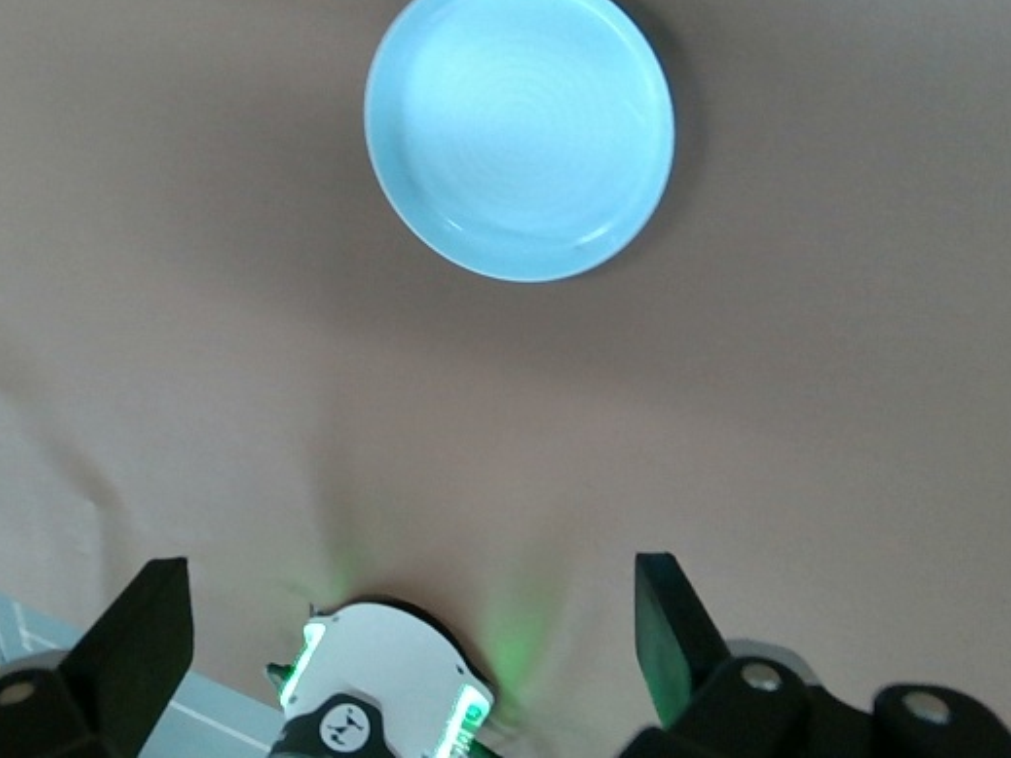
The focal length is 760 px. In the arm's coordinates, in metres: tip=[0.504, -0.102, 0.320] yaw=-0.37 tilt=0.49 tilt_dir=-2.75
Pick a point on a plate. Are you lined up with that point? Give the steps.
Plate: pixel (521, 121)
Going straight down, the gripper lands at: (637, 171)
Offset right in the image: about -0.071 m
Offset up in the image: about 0.022 m
Image right, in the arm's axes = (cos(yaw), sin(yaw)) = (cos(-0.37), sin(-0.37)) = (0.932, -0.362)
Image up, in the arm's axes = (-sin(yaw), cos(yaw)) = (0.362, 0.932)
Move = offset right * image right + offset up * image up = -0.071 * (0.932, -0.362) + 0.022 * (0.362, 0.932) = (-0.058, 0.046) m
Goal = tip + move = (0.504, -0.102) + (-0.058, 0.046) = (0.446, -0.056) m
Distance to move = sqrt((-0.058)^2 + 0.046^2) = 0.074 m
Lined up (within 0.02 m)? 0.074 >= 0.02, so no
